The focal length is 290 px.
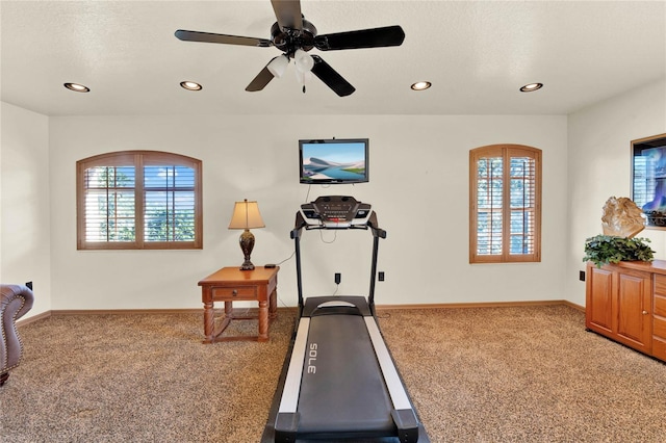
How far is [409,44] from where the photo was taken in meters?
2.12

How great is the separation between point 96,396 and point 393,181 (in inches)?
135

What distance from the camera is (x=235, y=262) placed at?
371 cm

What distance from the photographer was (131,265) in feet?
12.1

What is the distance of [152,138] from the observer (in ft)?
12.0

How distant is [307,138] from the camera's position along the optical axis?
3.70 m

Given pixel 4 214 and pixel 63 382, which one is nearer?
pixel 63 382

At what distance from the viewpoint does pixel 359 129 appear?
3709 millimetres

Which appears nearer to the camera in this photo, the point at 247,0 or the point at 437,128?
the point at 247,0

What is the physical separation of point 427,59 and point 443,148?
1597 mm

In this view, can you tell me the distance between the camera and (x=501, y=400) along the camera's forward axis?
197 centimetres

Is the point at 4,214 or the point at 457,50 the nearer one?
the point at 457,50

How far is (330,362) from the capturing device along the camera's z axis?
2.05 metres

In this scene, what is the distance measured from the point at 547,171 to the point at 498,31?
2.57 m

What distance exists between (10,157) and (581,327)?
649 centimetres

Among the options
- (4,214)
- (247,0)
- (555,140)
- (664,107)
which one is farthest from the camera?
(555,140)

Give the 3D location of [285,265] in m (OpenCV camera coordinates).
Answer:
(-0.60, 0.56, 3.71)

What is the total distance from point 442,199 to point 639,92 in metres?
2.10

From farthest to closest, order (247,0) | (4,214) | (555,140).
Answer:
(555,140) → (4,214) → (247,0)

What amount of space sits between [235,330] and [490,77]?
3556mm

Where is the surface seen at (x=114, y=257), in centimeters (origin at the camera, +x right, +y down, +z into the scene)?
(-273, 45, 367)

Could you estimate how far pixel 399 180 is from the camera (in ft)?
12.3

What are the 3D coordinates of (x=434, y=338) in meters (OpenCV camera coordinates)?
(1.01, 1.17, 2.92)
